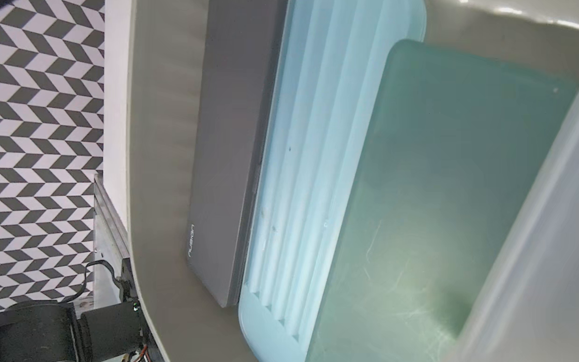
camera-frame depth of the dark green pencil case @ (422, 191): 110 mm.
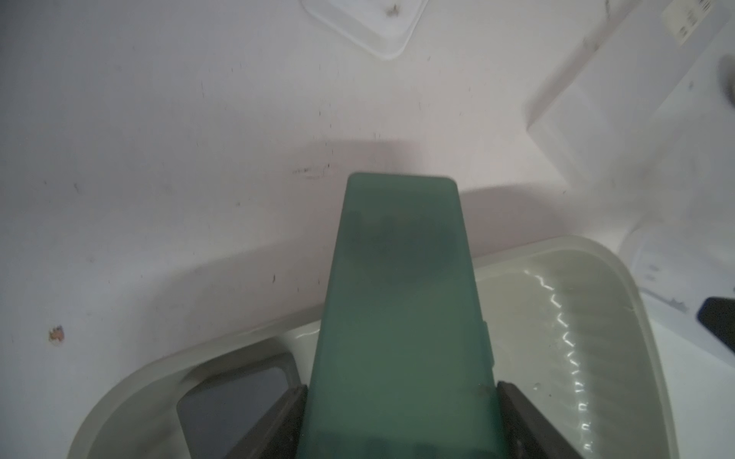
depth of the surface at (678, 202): 267 mm.
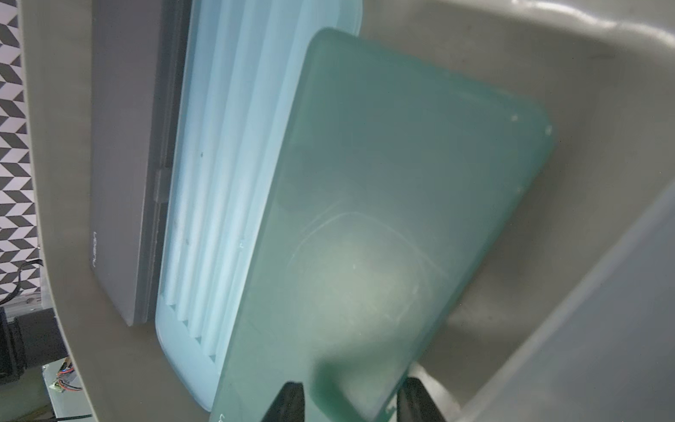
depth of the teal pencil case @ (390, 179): 76 mm.
